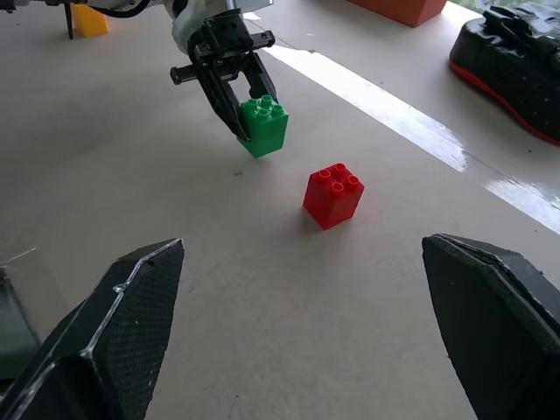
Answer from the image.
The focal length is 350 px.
depth to the red cube located at (333, 193) - 25 cm.
the spot at pixel (191, 276) distance from lens - 24 cm.
the spot at pixel (472, 84) z-depth - 44 cm.
viewer distance to the spot at pixel (456, 357) - 8 cm.
distance camera to the spot at pixel (272, 349) - 21 cm.
